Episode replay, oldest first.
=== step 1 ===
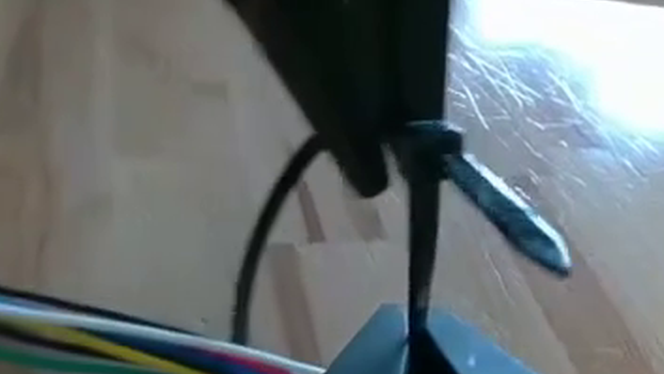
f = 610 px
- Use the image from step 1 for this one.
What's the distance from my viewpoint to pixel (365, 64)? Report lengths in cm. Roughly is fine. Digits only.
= 9
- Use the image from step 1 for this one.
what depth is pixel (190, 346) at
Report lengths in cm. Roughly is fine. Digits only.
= 15
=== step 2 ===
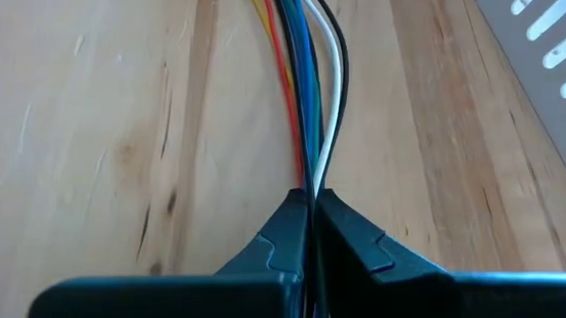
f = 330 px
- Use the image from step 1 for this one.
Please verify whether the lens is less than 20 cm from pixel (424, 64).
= yes
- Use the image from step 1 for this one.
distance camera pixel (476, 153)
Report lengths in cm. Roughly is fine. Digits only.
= 25
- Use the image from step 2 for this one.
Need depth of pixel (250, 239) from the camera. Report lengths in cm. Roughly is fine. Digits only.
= 9
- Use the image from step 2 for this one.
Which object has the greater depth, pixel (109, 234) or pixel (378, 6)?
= pixel (378, 6)
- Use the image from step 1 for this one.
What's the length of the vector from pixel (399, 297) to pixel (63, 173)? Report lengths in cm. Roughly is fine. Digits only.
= 11
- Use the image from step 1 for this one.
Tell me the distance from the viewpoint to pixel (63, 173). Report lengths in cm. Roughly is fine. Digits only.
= 20
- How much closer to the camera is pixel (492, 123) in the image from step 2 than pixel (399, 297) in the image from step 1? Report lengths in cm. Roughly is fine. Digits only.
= 7
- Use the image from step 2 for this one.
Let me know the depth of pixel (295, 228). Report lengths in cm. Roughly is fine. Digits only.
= 8
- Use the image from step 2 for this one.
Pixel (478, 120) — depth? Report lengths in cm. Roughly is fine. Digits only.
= 11
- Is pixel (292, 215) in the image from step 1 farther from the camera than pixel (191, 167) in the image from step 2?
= yes
